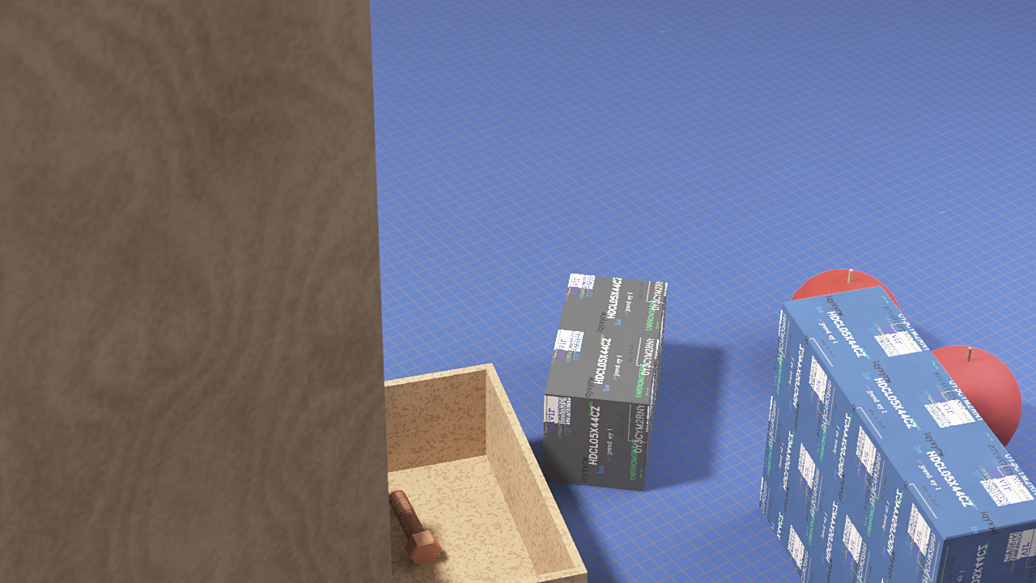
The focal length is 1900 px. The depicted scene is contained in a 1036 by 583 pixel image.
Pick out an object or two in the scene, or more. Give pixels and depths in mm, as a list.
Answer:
- bolt (412, 527): 1182 mm

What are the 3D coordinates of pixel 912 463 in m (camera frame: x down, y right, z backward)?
(0.092, 0.211, -1.013)

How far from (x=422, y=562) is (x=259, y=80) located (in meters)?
0.732

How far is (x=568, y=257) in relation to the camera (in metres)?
1.458

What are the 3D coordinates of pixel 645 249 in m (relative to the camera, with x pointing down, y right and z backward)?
(-0.032, 0.099, -1.467)

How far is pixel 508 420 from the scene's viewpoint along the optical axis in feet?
3.871

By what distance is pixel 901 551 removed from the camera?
3.348 feet

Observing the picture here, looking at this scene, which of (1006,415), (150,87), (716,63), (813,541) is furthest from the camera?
(716,63)

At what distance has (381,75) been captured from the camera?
1686 millimetres

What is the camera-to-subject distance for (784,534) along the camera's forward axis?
1190 millimetres

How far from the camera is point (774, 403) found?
3.846 ft

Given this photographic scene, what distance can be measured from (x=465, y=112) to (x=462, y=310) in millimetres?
288

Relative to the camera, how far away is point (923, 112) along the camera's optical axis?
164.3cm

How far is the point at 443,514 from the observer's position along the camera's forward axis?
3.983 feet

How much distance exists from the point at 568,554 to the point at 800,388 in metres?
0.172

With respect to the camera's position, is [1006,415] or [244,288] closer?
[244,288]

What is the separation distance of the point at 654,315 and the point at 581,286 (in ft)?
0.191
